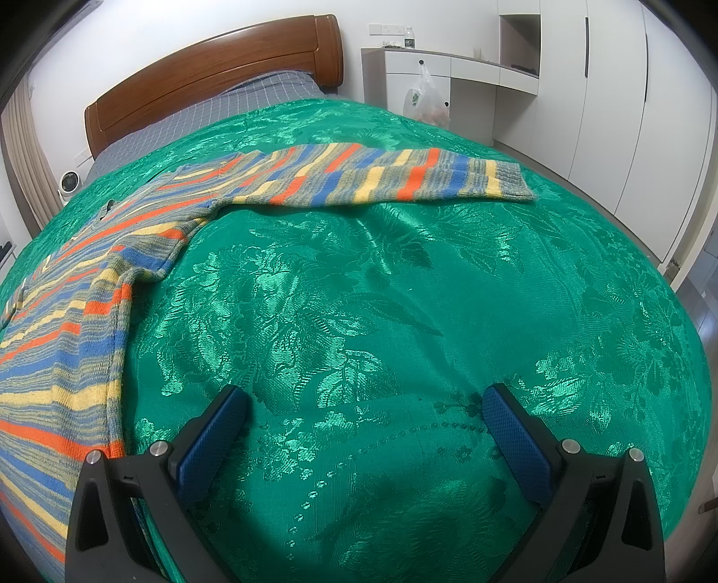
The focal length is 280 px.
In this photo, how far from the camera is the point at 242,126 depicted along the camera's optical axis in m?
0.516

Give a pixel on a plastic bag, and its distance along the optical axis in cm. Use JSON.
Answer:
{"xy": [424, 101], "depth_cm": 117.4}

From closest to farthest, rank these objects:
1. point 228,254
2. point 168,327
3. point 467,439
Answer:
point 467,439, point 168,327, point 228,254

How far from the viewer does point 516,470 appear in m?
0.067

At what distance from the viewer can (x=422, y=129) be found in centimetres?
29.1

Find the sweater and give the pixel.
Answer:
(67,341)

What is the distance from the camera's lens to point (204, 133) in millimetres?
605

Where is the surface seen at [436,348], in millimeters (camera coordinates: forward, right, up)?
(111, 30, -17)

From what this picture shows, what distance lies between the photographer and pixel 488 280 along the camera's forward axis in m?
0.124

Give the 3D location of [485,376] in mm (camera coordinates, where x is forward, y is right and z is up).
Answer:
(100, 49, -28)

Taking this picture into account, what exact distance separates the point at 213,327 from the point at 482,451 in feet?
0.422

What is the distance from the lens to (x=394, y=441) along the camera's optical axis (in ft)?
0.284

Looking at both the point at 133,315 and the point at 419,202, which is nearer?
the point at 133,315

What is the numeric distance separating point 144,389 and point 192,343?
0.036m

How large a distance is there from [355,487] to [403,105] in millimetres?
1642

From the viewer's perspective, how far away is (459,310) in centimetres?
11.9

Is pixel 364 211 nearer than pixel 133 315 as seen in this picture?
No

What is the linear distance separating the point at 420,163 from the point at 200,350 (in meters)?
0.210

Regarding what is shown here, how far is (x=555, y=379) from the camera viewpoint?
0.299 ft
